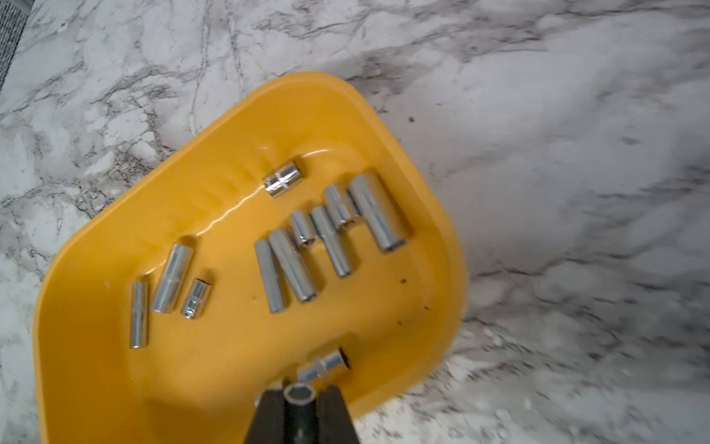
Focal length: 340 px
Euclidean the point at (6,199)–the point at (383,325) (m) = 0.439
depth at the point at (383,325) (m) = 0.208
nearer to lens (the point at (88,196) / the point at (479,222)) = point at (479,222)
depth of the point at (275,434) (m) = 0.075
